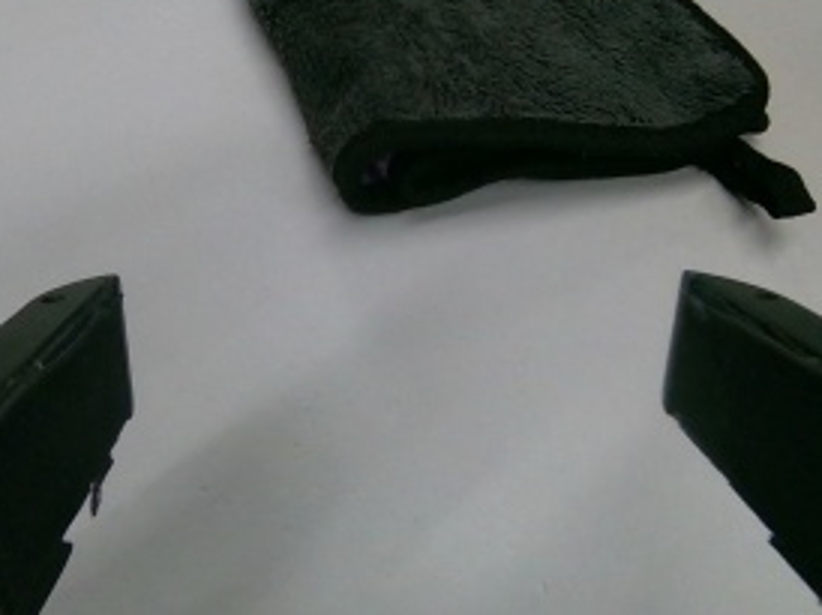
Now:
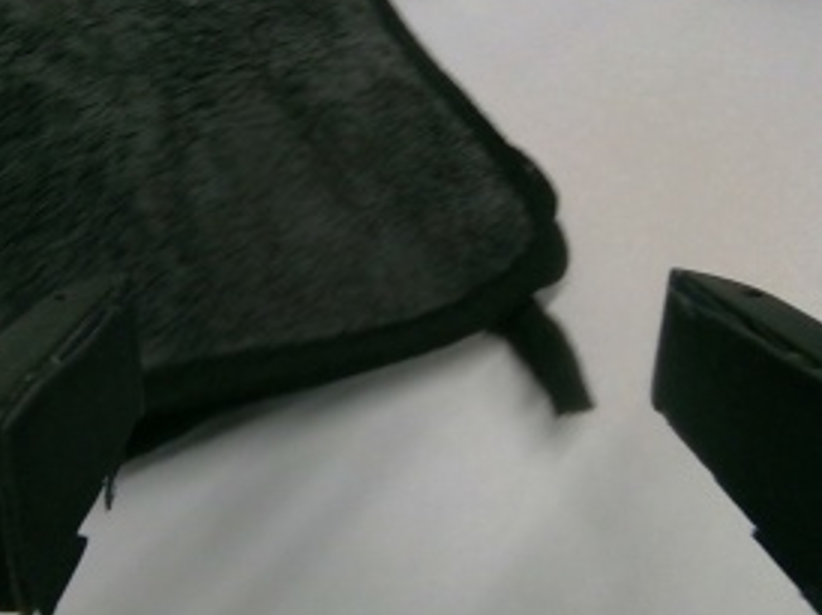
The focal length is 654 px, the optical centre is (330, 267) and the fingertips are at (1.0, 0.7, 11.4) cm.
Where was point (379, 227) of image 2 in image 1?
[624, 64]
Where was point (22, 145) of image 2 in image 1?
out of view
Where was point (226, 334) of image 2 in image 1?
[526, 107]
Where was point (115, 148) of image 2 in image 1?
out of view
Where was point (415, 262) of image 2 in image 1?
[656, 92]
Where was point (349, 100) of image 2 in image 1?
out of view
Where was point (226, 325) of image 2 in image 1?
[525, 103]
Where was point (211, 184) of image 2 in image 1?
[486, 16]
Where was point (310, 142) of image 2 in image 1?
[560, 1]
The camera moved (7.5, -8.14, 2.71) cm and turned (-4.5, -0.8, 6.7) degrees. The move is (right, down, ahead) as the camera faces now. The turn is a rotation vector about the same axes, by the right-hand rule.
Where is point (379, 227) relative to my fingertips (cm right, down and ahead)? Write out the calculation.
In image 1: (624, 64)
Lens distortion: small
With the camera's turn undone = (624, 64) rotated by (4.5, 0.8, -6.7) degrees = (614, -30)
Parallax in y = -30 - 227 = -257 px
Pixels from centre = -30 - 267 = -297 px
Depth = (focal length * move down - pixels from centre * move ahead) / parallax = (654 * (-8.14) - (-297) * 2.71) / (-257) = (-5323.56 - (-804.87)) / (-257) = -4518.69 / (-257) = 17.6 cm
Right of the camera = (x - centre x) * depth / focal length = (379 - 330) * 17.6 / 654 = 1.3 cm
Down from the camera = (y - centre y) * depth / focal length = (227 - 267) * 17.6 / 654 = -1.1 cm
From the fingertips = (right, down, depth) - fingertips = (1.3, -1.1, 17.6) - (1.0, 0.7, 11.4) = (0.3, -1.8, 6.2) cm
If I closed now, would that point be between the fingertips? no
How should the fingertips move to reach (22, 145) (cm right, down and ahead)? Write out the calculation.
In image 1: out of view, so can't triangulate
Depth: about 18.2 cm
Right of the camera = (x - centre x) * depth / focal length = (22 - 330) * 18.2 / 654 = -8.6 cm
Down from the camera = (y - centre y) * depth / focal length = (145 - 267) * 18.2 / 654 = -3.4 cm
From the fingertips = (right, down, depth) - fingertips = (-8.6, -3.4, 18.2) - (1.0, 0.7, 11.4) = (-9.6, -4.1, 6.8) cm
If I closed now, would that point be between the fingertips? no
